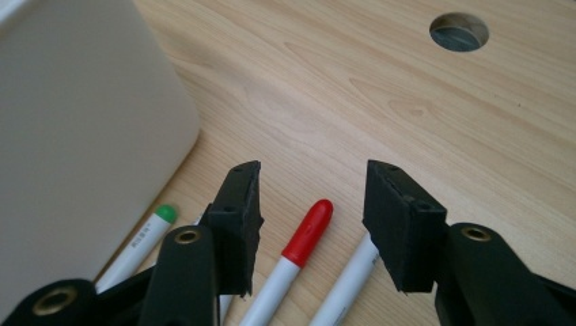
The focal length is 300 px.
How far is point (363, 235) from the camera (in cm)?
19.8
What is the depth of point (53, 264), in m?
0.158
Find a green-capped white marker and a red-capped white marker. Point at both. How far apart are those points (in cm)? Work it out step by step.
Green-capped white marker: at (139, 245), depth: about 19.6 cm
Red-capped white marker: at (299, 256), depth: about 18.3 cm
Offset across the image: about 10.6 cm
Depth offset = 19.6 - 18.3 = 1.3 cm
Distance = sqrt(offset across the image^2 + depth offset^2) = sqrt(10.6^2 + 1.3^2) = 10.7 cm
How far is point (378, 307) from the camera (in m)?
0.179
